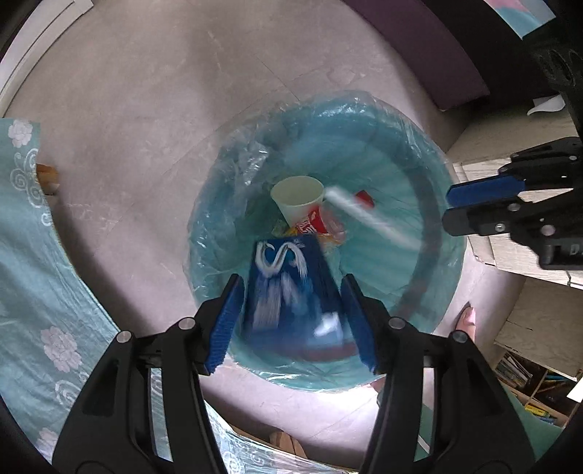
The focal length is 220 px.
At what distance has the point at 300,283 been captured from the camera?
0.350 feet

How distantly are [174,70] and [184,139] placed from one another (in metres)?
0.184

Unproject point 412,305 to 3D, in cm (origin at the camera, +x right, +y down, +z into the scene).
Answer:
(13.2, 8.2, 21.0)

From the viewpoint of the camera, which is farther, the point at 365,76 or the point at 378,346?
the point at 365,76

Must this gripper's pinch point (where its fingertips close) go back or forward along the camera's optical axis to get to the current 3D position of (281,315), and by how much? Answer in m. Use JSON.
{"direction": "back", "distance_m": 0.031}

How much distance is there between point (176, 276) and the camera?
37.8cm

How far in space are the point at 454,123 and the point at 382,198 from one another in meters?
0.498

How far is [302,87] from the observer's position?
40.0 centimetres

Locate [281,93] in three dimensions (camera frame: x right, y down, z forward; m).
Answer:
(-0.022, -0.275, 0.394)

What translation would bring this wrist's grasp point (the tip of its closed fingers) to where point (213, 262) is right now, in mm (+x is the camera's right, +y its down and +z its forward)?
(-54, -12, 19)

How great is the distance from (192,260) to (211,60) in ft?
1.510

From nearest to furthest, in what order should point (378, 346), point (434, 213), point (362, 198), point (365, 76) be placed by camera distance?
point (378, 346), point (434, 213), point (362, 198), point (365, 76)

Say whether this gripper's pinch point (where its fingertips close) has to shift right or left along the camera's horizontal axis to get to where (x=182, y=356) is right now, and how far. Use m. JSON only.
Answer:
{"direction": "left", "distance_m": 0.034}

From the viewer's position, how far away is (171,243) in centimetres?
37.4

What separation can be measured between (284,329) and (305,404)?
54.1 centimetres

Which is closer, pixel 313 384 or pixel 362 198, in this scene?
pixel 313 384

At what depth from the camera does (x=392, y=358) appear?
60 mm

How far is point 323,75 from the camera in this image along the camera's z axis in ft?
1.332

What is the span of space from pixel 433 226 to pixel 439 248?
0.025 m

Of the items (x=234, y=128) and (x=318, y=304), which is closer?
(x=318, y=304)

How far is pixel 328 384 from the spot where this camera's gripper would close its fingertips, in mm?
105

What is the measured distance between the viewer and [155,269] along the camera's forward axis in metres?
0.369

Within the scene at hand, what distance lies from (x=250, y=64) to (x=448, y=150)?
1.772ft

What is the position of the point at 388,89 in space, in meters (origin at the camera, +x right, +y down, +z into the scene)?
(0.236, -0.344, 0.434)

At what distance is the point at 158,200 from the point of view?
14.34 inches

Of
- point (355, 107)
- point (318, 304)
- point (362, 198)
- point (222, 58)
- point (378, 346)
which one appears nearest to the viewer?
point (378, 346)

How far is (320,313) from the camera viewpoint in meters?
0.095
